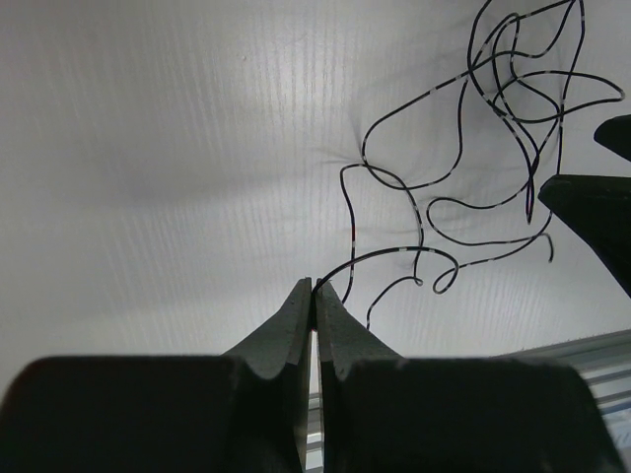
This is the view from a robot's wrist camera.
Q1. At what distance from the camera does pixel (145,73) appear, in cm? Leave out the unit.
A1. 16.3

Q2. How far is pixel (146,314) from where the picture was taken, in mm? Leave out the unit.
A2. 211

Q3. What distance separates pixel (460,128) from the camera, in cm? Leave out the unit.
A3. 21.0

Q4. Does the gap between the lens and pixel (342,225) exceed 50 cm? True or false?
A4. false

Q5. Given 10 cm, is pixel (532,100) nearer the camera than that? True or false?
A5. false

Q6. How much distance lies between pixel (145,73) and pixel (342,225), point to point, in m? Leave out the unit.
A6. 0.120

